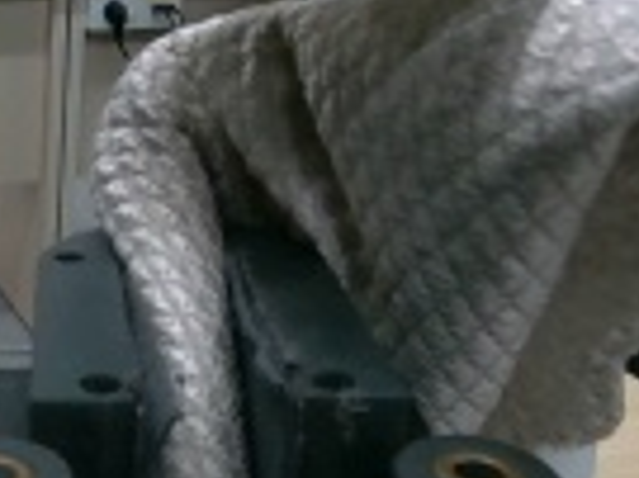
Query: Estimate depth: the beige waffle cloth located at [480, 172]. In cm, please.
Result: around 9.1cm
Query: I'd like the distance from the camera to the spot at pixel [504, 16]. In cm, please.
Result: around 8.7cm
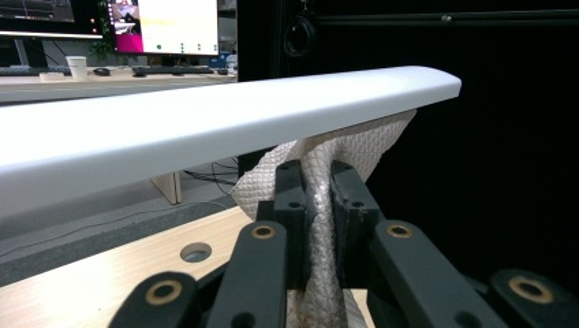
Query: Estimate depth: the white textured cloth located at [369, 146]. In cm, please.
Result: around 12.7cm
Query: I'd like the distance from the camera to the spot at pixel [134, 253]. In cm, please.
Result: around 46.7cm
